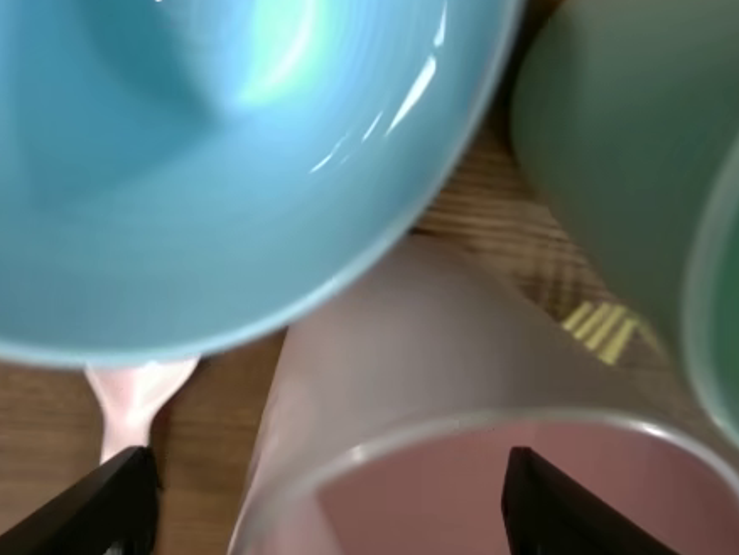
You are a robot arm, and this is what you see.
> Could the gripper sweep through the whole right half of the photo and hit the part of the blue bowl at (117, 159)?
no
> One statement says the green cup at (694, 100) is right of the image centre; another says it is left. Which should be rejected, the first or the second?
the second
> From the point of view of a person staring straight into this camera, is the blue bowl at (117, 159) toward their right or left?
right
> Within the frame, could more equal-width items be lined up side by side to the left of the green cup at (694, 100) than to its right?
yes
